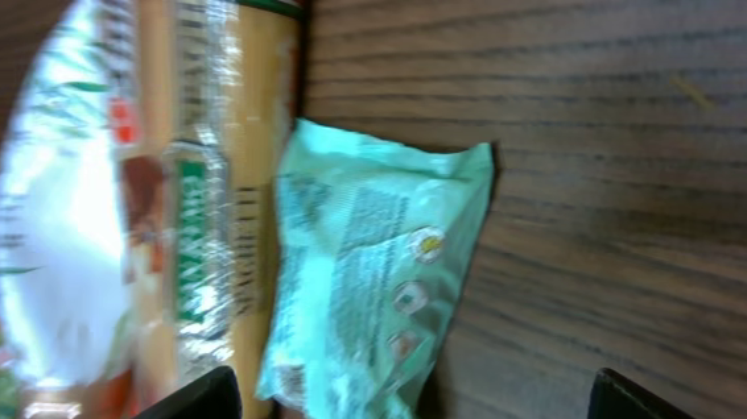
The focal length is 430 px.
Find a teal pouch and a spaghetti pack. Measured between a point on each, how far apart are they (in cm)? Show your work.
Teal pouch: at (370, 285), depth: about 14.2 cm
Spaghetti pack: at (210, 210), depth: about 16.1 cm
Offset across the image: about 6.8 cm
Depth offset = 16.1 - 14.2 = 1.9 cm
Total distance = sqrt(offset across the image^2 + depth offset^2) = sqrt(6.8^2 + 1.9^2) = 7.1 cm
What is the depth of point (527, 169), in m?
0.142
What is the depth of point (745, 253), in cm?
12.2
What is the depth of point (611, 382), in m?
0.085
